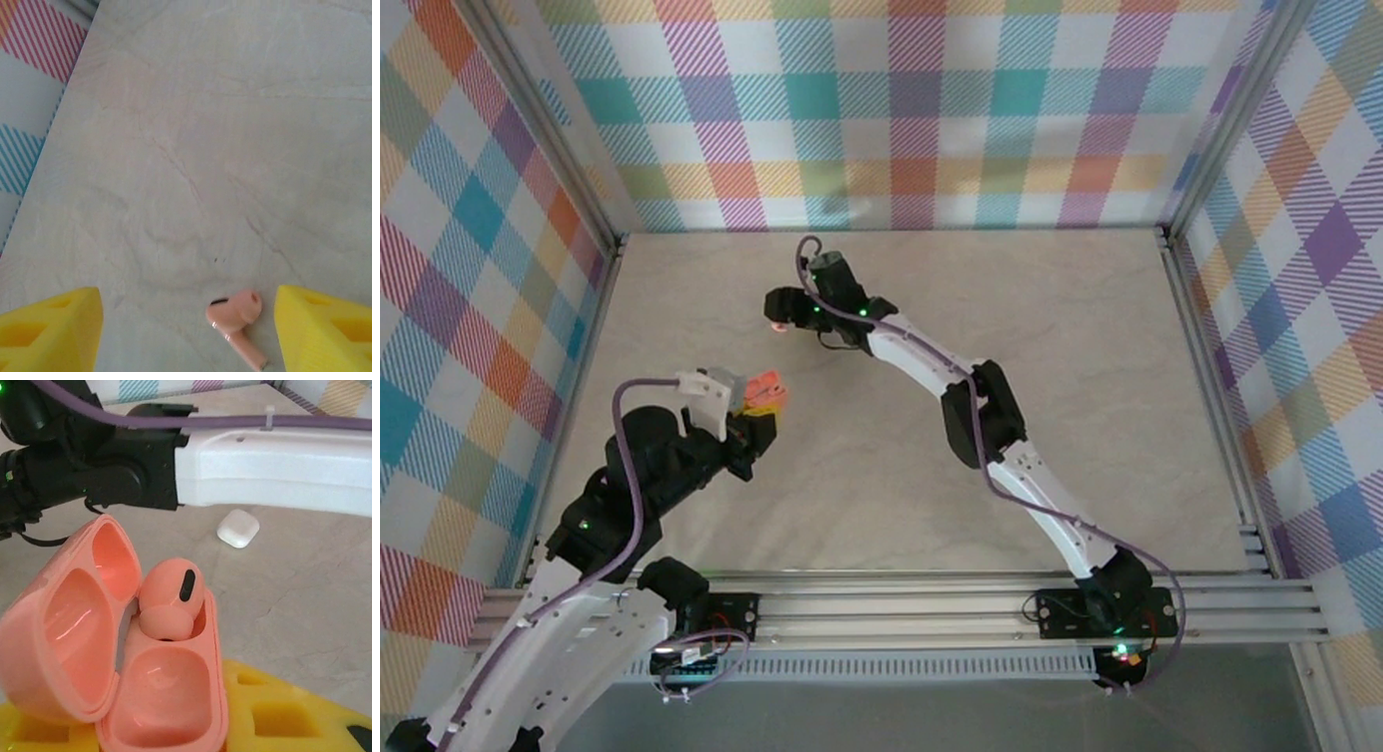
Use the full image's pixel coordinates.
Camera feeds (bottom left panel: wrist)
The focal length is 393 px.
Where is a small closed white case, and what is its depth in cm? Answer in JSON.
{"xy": [238, 529], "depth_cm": 49.6}
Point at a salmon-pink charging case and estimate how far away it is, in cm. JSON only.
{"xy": [155, 695], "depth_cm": 7.1}
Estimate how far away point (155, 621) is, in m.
0.09
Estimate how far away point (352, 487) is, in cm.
25.0
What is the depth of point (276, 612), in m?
0.44
